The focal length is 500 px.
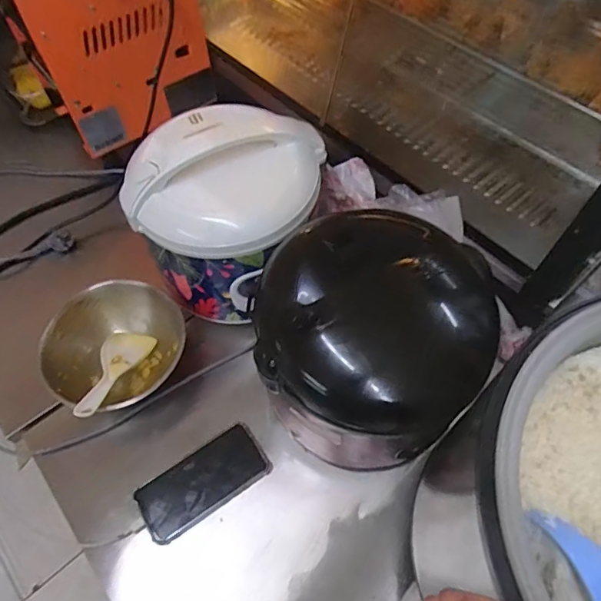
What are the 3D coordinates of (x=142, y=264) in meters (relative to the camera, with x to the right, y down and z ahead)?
(-0.303, -0.069, 0.953)

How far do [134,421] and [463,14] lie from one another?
0.70 metres

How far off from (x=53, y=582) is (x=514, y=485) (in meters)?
1.41

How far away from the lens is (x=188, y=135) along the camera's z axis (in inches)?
24.62

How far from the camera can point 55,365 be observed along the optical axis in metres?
0.70

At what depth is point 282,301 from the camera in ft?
1.71

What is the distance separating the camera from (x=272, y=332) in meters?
0.52

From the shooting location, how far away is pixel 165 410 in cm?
74.2

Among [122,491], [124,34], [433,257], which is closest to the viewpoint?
[433,257]

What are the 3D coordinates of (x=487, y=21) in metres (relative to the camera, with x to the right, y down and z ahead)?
(0.231, -0.345, 0.612)

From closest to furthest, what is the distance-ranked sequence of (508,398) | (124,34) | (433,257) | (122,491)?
(508,398)
(433,257)
(122,491)
(124,34)

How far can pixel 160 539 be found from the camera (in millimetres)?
622

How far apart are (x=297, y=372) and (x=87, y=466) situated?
374 mm

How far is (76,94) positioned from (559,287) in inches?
29.81

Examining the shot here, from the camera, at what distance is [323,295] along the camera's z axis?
518mm

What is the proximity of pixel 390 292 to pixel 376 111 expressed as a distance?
41.4 centimetres

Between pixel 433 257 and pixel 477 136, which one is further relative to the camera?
pixel 477 136

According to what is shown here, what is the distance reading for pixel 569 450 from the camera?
1.536 ft

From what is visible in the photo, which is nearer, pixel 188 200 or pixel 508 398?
pixel 508 398

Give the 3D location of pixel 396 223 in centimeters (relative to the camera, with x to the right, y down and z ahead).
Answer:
(10.6, -8.5, 54.7)

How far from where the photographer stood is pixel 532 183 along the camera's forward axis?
2.422 feet

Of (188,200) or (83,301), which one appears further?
(83,301)

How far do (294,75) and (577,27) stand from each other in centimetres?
45.6
